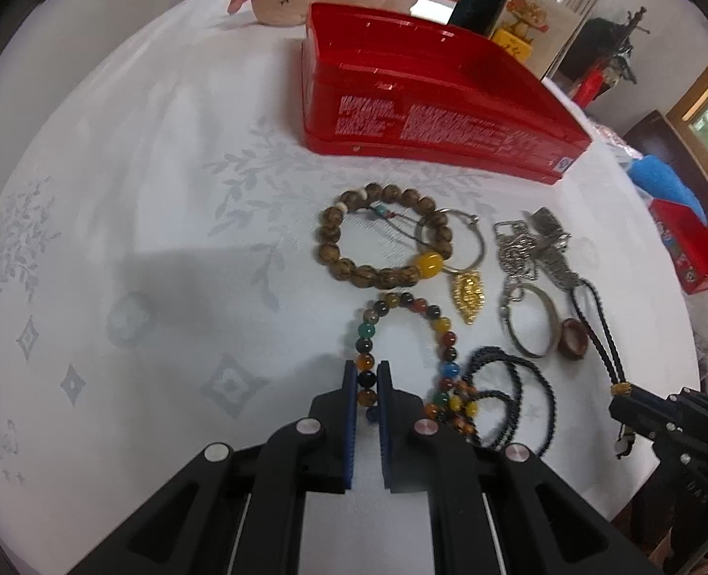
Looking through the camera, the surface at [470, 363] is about 0.143 meters away.
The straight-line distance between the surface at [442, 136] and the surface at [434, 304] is 0.119 meters.
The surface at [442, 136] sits 0.182 meters from the camera.
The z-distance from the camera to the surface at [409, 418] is 0.082 meters.
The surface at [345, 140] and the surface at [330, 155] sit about 0.016 meters from each other.
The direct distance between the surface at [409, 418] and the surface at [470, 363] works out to 0.076 meters.
